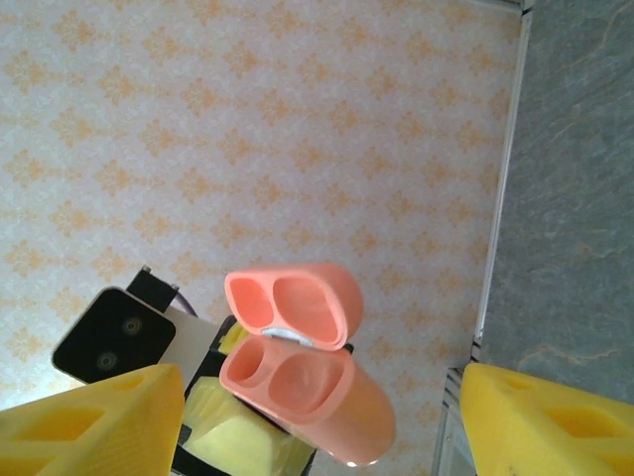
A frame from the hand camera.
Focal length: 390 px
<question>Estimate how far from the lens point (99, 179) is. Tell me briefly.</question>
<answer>That's 61.8 cm.</answer>
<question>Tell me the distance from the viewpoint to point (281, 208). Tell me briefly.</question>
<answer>Looks like 68.3 cm.</answer>
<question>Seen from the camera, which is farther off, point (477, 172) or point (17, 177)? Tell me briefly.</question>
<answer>Point (477, 172) is more distant.</answer>
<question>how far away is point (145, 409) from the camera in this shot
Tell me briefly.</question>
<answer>Around 7.5 cm.</answer>
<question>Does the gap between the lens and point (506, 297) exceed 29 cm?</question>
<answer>Yes.</answer>
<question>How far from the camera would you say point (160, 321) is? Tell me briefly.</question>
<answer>Its depth is about 19.1 cm.</answer>
